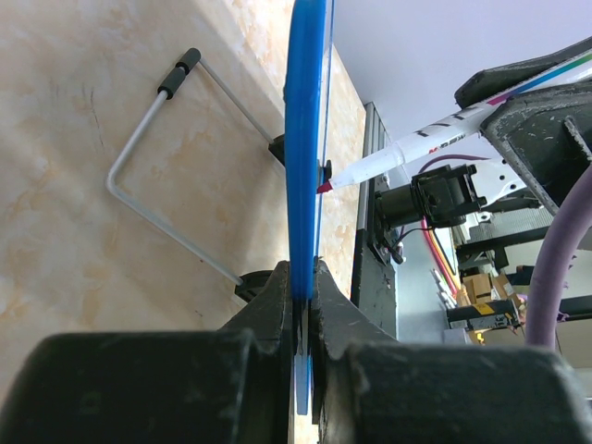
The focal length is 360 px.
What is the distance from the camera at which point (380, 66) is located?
0.73 m

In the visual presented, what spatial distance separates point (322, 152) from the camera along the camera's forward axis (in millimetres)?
456

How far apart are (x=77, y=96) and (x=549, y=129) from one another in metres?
0.22

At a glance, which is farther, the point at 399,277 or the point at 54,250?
the point at 399,277

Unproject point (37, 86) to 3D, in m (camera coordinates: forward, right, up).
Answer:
(0.168, -0.124, 0.064)

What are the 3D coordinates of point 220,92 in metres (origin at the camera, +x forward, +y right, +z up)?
(0.297, -0.066, 0.107)

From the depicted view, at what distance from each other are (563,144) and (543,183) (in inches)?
0.84

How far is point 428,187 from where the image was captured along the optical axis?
520mm

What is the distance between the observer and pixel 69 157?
17.2 centimetres

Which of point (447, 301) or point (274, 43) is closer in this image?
point (274, 43)

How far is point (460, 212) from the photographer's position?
505 mm

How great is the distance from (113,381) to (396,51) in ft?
2.57

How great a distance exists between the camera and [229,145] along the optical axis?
0.29 m

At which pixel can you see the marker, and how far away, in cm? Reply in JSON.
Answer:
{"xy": [417, 148], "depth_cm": 13.7}

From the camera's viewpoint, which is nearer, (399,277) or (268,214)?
(268,214)

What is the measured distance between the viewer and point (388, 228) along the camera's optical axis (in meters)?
0.59

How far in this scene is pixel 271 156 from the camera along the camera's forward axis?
346 mm

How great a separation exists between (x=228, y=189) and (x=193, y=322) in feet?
0.34
